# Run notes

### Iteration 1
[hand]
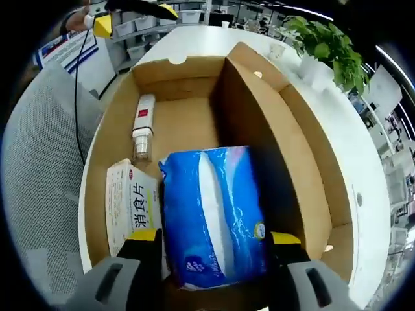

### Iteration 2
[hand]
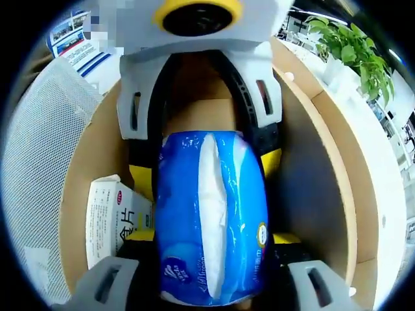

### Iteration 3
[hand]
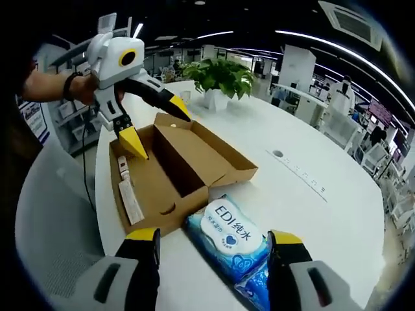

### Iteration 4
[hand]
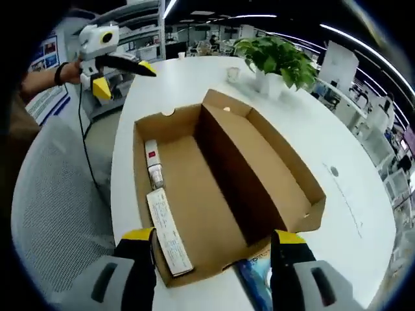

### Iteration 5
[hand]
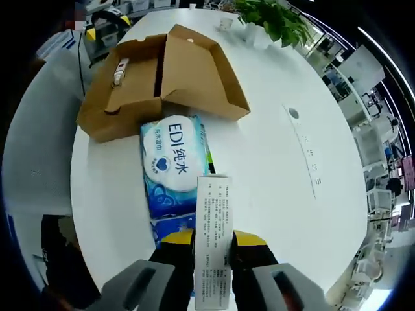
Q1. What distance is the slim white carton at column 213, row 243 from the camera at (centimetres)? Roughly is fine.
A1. 8cm.

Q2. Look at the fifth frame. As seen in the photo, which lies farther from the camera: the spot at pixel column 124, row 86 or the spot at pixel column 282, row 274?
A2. The spot at pixel column 124, row 86 is the farther one.

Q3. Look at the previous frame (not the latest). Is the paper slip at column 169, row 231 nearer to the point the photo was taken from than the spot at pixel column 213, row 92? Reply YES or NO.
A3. YES

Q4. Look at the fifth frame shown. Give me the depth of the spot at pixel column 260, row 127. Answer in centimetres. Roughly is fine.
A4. That's 29cm.

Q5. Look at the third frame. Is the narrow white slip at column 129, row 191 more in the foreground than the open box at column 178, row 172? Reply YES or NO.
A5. YES

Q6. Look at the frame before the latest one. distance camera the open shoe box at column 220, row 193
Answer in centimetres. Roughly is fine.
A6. Close to 25cm.

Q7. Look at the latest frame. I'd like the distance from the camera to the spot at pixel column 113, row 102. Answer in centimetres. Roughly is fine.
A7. About 23cm from the camera.

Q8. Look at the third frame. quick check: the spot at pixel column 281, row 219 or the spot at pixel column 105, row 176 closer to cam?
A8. Should be the spot at pixel column 281, row 219.

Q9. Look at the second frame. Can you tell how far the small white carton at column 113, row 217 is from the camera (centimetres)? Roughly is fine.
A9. I'd say 7cm.

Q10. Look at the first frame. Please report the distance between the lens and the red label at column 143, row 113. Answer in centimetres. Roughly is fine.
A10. Estimated at 17cm.

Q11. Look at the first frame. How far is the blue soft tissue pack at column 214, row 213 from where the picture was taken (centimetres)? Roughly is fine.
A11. About 10cm.

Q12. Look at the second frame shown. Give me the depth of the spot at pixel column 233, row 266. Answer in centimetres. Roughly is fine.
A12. Its depth is about 6cm.

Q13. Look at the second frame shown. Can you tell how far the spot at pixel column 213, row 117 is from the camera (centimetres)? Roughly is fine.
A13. 18cm.

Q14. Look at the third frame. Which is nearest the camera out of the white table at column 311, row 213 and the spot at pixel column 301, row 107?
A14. The white table at column 311, row 213 is closer.

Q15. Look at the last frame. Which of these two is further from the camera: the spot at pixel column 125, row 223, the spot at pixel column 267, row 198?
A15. Probably the spot at pixel column 267, row 198.

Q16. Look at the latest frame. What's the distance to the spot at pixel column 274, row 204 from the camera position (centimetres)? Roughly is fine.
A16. That's 25cm.

